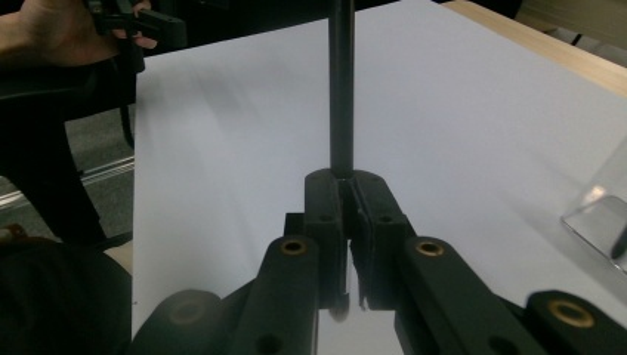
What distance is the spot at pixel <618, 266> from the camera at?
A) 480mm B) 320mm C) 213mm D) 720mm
C
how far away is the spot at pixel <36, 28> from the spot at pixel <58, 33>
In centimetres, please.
1.6cm.
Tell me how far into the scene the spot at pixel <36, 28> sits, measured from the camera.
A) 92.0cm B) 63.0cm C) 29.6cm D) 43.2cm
C
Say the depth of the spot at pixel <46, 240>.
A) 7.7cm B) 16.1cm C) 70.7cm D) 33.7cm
D
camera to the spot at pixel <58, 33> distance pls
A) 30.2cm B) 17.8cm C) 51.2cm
A
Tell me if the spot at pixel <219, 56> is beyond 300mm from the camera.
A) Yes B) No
A
